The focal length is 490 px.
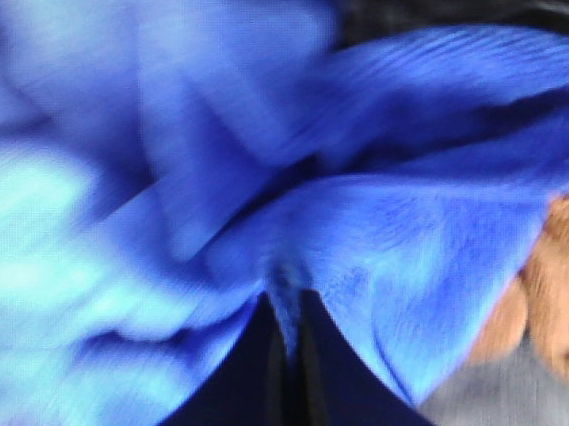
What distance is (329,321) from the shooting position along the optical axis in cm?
10.1

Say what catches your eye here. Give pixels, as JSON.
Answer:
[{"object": "royal-blue fuzzy towel", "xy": [400, 250]}]

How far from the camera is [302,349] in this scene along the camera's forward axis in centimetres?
9.2

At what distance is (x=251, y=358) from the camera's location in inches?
3.41

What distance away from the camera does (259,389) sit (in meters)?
0.077

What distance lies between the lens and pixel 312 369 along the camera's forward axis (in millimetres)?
84

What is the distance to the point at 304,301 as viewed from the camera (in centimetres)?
11.0

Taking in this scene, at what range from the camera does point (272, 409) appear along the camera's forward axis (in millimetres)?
71

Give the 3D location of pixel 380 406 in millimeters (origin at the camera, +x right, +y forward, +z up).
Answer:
(14, 73, -28)

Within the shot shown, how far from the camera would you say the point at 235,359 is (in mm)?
86

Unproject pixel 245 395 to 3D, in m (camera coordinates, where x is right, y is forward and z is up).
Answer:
(-0.006, 0.075, -0.027)

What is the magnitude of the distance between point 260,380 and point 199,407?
12 millimetres
